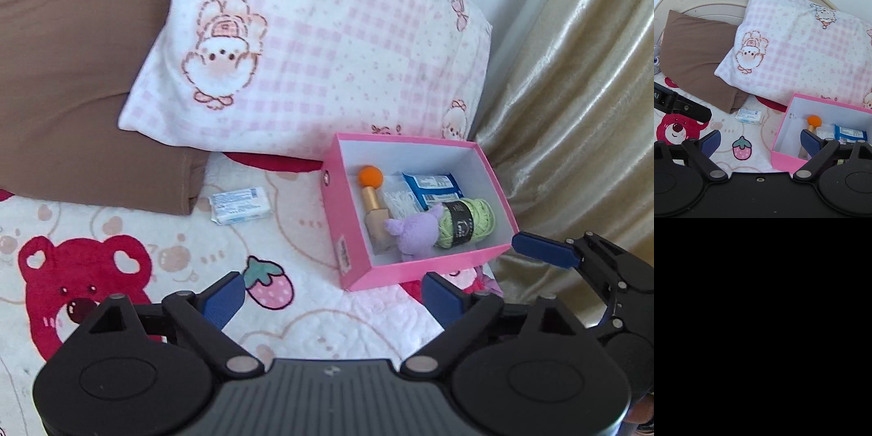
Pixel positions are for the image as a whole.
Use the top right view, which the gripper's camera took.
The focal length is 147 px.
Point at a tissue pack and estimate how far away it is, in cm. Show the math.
Pixel: (749, 117)
Opposite edges: (736, 114), (761, 118)
Size in pixels = √((761 − 736)² + (118 − 114)²) = 25 px
Real size ≈ 8.6 cm
Distance = focal length × real size ÷ size in pixels = 147 × 8.6 ÷ 25 = 50.6 cm
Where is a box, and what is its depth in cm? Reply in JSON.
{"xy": [789, 161], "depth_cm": 30.3}
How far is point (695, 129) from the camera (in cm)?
48.9
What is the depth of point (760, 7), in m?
0.435
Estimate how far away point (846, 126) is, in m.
0.425
